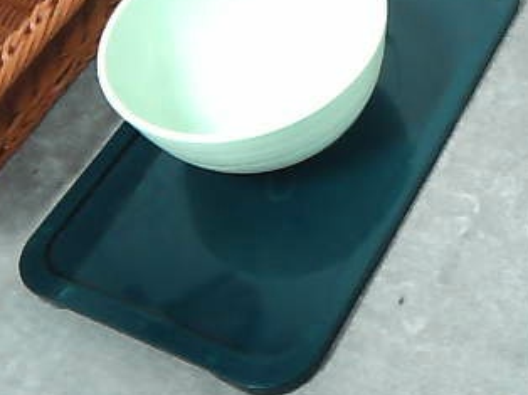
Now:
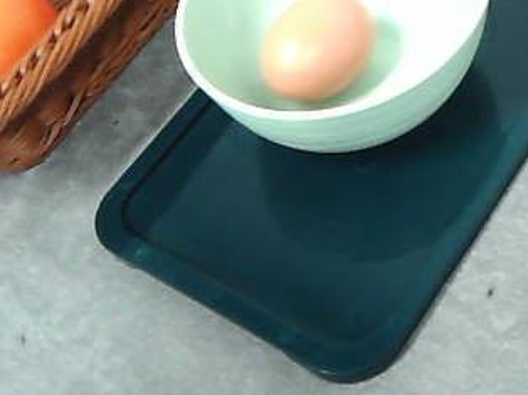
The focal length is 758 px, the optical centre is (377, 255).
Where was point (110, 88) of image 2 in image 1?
[27, 140]
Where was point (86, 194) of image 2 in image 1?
[9, 242]
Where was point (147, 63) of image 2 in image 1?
[63, 113]
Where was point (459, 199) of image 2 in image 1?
[368, 218]
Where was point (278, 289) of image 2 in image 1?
[203, 315]
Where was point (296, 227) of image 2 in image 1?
[217, 256]
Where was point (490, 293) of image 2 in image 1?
[401, 301]
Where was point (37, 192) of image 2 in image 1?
out of view
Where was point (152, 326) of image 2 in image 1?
[81, 361]
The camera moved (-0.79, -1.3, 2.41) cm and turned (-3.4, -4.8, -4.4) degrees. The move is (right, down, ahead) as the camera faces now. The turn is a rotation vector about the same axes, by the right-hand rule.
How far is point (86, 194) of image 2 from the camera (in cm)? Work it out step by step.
In image 1: (9, 242)
Lens distortion: small
Corrected for the turn = (9, 242) rotated by (3.4, 4.8, 4.4) degrees = (87, 173)
Parallax in y = 173 - 194 = -21 px
Pixels from centre = 173 - 255 = -82 px
Depth = (focal length * move down - pixels from centre * move ahead) / parallax = (758 * (-1.3) - (-82) * 2.41) / (-21) = (-985.4 - (-197.62)) / (-21) = -787.78 / (-21) = 37.5 cm
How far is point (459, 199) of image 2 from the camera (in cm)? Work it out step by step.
In image 1: (368, 218)
Lens distortion: small
Corrected for the turn = (368, 218) rotated by (3.4, 4.8, 4.4) degrees = (436, 174)
Parallax in y = 174 - 199 = -25 px
Pixels from centre = 174 - 255 = -81 px
Depth = (focal length * move down - pixels from centre * move ahead) / parallax = (758 * (-1.3) - (-81) * 2.41) / (-25) = (-985.4 - (-195.21)) / (-25) = -790.19 / (-25) = 31.6 cm
